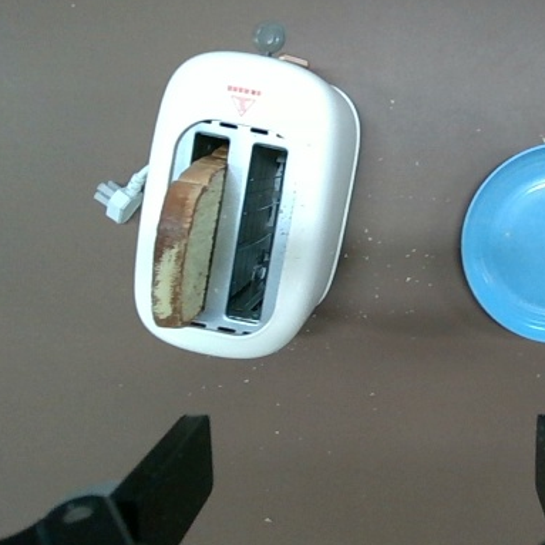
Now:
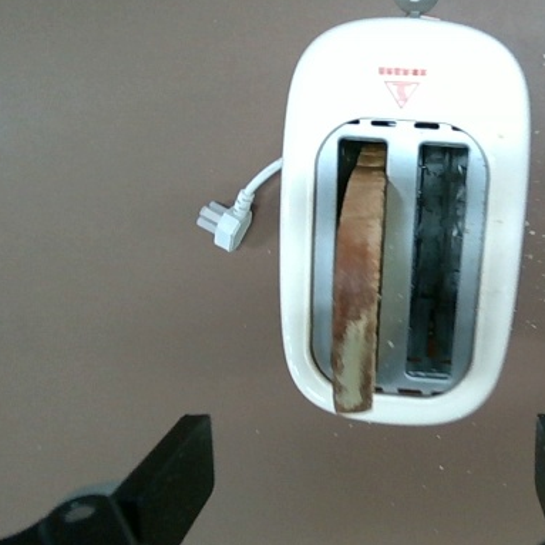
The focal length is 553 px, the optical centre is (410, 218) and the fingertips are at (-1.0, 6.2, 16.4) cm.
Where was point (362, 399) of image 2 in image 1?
[171, 311]
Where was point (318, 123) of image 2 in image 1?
[181, 120]
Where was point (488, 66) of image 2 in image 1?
[305, 94]
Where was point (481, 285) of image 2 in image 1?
[286, 251]
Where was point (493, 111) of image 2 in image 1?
[305, 126]
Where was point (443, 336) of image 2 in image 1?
[262, 294]
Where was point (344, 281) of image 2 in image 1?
[166, 221]
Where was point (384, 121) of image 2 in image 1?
[229, 124]
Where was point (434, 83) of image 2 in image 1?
[266, 101]
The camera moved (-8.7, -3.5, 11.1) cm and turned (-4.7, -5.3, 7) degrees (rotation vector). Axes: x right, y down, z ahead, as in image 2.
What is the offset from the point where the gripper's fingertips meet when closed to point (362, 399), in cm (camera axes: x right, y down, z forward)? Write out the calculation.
Same point in image 1: (171, 311)
Lens distortion: small
Without the rotation = (171, 311) rotated by (4.7, 5.3, -7) degrees = (242, 287)
Shift in x = 242 − 362 = -120 px
Pixels from centre = 242 − 410 = -168 px
Depth = (focal length × move right − pixels from centre × move ahead) / shift = (553 × (-8.7) − (-168) × 11.1) / (-120) = (-4811.1 − (-1864.8)) / (-120) = -2946.3 / (-120) = 24.6 cm
Right of the camera = (x − centre x) × depth / focal length = (362 − 410) × 24.6 / 553 = -2.1 cm
Down from the camera = (y − centre y) × depth / focal length = (399 − 218) × 24.6 / 553 = 8.1 cm
Offset = (right, down, depth) − fingertips = (-2.1, 8.1, 24.6) − (-1.0, 6.2, 16.4) = (-1.1, 1.9, 8.2) cm
If I closed now, would that point be between the fingertips? no
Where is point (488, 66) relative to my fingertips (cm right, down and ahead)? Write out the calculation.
Same point in image 1: (305, 94)
Lens distortion: small
Without the rotation = (305, 94) rotated by (4.7, 5.3, -7) degrees = (338, 58)
Shift in x = 338 − 488 = -150 px
Pixels from centre = 338 − 410 = -72 px
Depth = (focal length × move right − pixels from centre × move ahead) / shift = (553 × (-8.7) − (-72) × 11.1) / (-150) = (-4811.1 − (-799.2)) / (-150) = -4011.9 / (-150) = 26.7 cm
Right of the camera = (x − centre x) × depth / focal length = (488 − 410) × 26.7 / 553 = 3.8 cm
Down from the camera = (y − centre y) × depth / focal length = (66 − 218) × 26.7 / 553 = -7.3 cm
Offset = (right, down, depth) − fingertips = (3.8, -7.3, 26.7) − (-1.0, 6.2, 16.4) = (4.8, -13.5, 10.3) cm
If I closed now, would that point be between the fingertips? no
